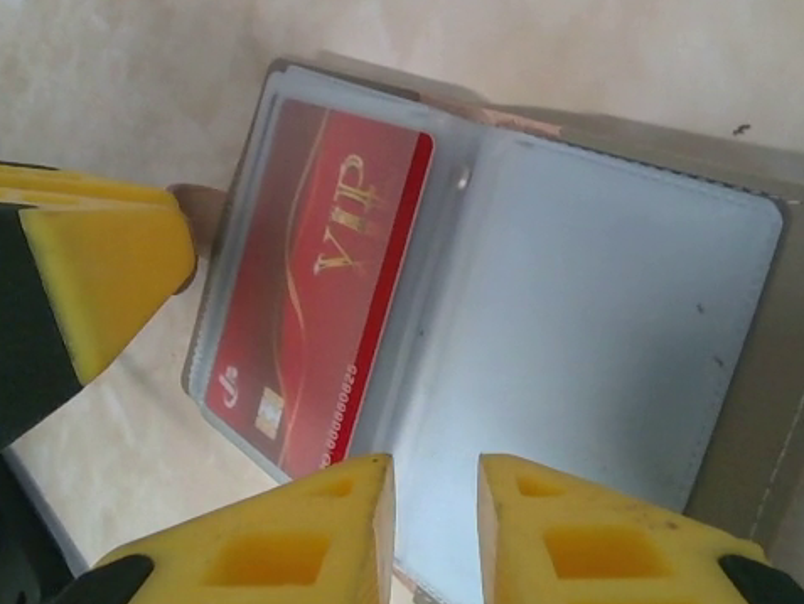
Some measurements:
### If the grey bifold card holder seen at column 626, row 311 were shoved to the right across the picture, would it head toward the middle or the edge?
The edge.

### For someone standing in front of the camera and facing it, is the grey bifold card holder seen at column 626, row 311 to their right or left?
Left.

